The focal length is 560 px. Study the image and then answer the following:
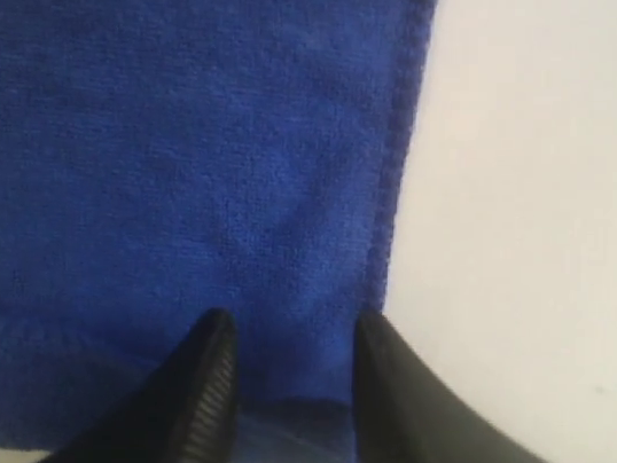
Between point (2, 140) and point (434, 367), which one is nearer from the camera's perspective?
point (2, 140)

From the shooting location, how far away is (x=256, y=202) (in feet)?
0.439

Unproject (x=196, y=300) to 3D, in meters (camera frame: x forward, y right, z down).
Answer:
(0.140, -0.028, 0.017)

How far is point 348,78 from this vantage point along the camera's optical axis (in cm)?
12.8

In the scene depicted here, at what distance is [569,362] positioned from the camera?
15.9cm

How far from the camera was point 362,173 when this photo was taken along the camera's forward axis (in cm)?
13.5

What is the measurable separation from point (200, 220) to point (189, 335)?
0.123 feet

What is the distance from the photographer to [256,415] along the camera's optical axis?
0.147m

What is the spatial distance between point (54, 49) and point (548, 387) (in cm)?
15.2

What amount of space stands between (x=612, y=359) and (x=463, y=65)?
0.301ft

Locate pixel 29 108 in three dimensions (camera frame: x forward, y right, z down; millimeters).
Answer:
(123, -62, -27)

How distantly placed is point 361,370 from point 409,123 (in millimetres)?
60

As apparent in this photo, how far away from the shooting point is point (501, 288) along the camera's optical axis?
150 millimetres

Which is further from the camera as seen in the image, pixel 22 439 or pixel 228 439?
pixel 22 439

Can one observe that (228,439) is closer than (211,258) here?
Yes

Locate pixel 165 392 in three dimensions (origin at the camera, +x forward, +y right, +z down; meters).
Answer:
(0.084, -0.021, 0.024)

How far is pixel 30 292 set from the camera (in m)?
0.136

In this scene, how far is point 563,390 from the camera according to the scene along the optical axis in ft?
0.530

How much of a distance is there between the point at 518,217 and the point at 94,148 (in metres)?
0.104

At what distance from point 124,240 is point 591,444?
0.142m

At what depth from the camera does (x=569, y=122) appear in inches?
5.43
